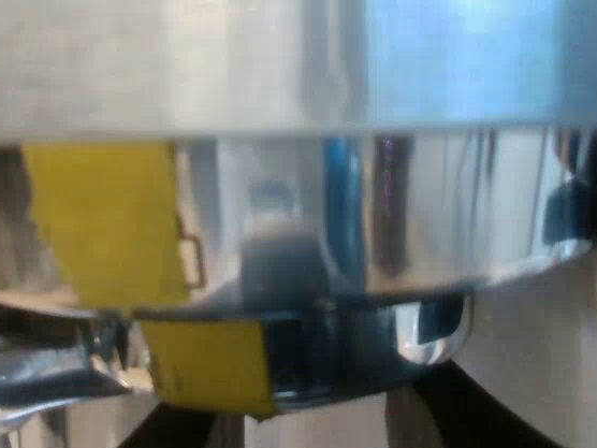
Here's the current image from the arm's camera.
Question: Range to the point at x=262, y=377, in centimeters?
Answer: Close to 7.2 cm.

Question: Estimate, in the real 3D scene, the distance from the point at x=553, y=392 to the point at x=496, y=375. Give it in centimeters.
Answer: Looks like 1.4 cm.

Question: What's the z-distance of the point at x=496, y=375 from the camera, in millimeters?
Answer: Estimated at 164 mm.

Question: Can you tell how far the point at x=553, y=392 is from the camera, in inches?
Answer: Somewhere near 6.4 in.

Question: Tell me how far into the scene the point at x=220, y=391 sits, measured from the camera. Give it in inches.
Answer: The point at x=220, y=391 sits about 2.9 in away.

